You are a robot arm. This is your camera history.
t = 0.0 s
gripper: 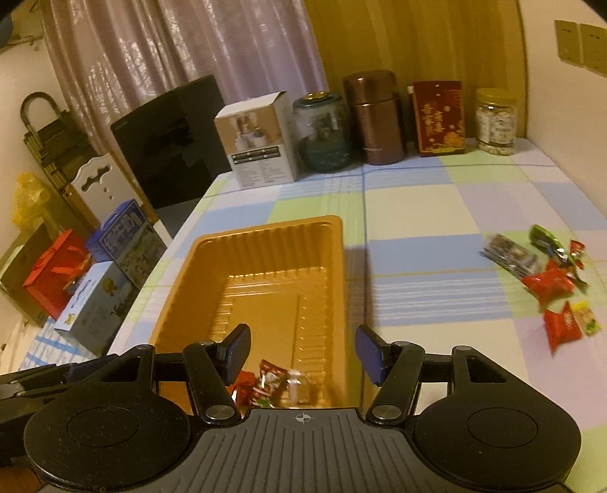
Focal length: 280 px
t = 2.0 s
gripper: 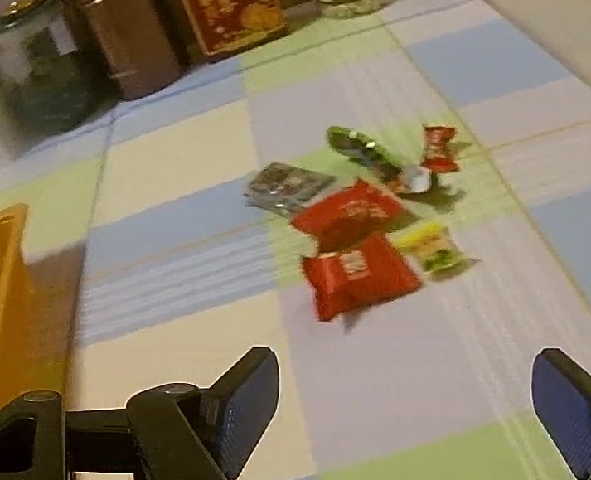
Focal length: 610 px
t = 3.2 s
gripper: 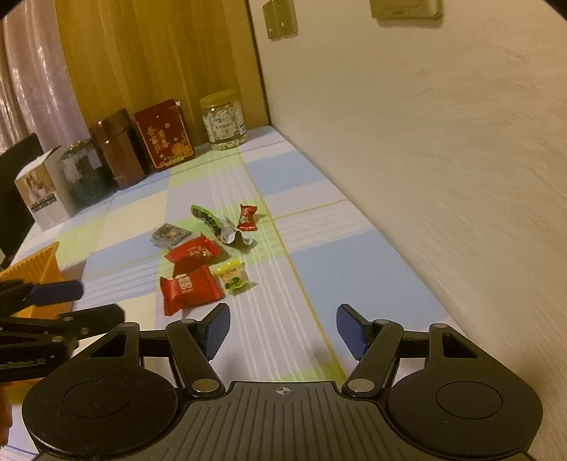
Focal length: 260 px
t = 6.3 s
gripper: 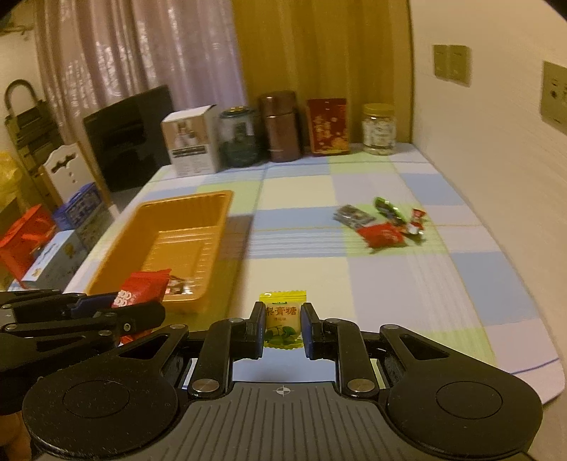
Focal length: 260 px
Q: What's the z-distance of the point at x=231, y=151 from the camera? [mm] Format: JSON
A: {"value_mm": 708}
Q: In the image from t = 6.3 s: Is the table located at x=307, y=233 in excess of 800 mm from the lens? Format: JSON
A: {"value": false}
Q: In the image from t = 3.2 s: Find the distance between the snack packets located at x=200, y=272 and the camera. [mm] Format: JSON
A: {"value_mm": 297}
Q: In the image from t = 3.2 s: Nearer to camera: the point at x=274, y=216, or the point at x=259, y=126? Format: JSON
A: {"value": "point at x=274, y=216"}
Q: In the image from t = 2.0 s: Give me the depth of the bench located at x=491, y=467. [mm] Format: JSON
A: {"value_mm": 279}
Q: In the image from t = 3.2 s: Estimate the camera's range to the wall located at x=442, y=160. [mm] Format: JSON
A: {"value_mm": 180}
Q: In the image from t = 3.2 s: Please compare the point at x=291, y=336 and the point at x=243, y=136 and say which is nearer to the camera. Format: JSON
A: {"value": "point at x=291, y=336"}
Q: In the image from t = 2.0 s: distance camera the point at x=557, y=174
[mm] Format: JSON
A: {"value_mm": 414}
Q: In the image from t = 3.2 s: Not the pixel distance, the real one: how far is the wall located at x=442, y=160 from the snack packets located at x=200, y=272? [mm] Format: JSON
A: {"value_mm": 273}
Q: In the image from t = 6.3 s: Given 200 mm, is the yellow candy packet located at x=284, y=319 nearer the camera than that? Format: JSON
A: {"value": true}
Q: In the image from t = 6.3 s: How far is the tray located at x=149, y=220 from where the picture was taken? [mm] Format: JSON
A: {"value_mm": 510}
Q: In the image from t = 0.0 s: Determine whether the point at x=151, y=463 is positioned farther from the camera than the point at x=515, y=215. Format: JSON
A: {"value": false}
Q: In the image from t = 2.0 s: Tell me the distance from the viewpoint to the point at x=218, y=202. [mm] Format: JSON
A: {"value_mm": 522}
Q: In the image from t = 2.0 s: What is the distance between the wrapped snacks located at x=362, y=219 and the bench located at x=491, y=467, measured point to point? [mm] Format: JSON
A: {"value_mm": 193}
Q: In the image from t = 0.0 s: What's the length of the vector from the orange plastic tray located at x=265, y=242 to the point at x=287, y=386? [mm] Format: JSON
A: {"value_mm": 197}
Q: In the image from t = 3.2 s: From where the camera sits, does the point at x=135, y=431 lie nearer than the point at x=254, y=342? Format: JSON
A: {"value": true}
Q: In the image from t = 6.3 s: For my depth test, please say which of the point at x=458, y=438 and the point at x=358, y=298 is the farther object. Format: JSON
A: {"value": "point at x=358, y=298"}
